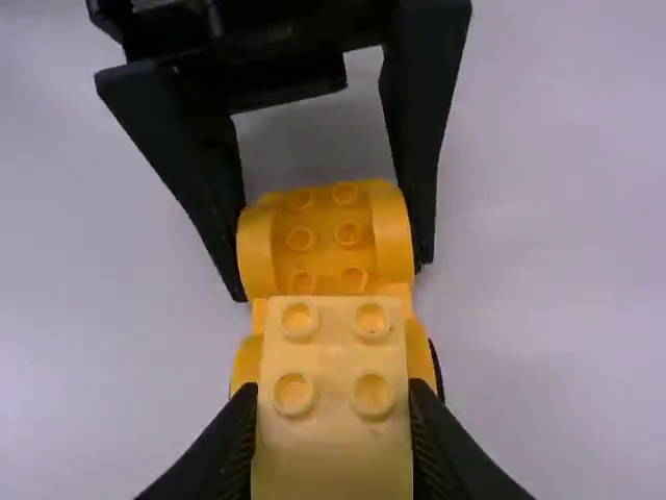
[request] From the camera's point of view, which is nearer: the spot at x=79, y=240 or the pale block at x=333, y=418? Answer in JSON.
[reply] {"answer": "pale block at x=333, y=418"}
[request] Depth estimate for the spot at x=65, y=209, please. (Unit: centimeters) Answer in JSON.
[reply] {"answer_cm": 18.3}
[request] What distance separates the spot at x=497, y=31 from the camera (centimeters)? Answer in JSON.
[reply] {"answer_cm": 21.6}
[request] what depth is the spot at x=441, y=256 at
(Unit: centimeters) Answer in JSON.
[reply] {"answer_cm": 16.0}
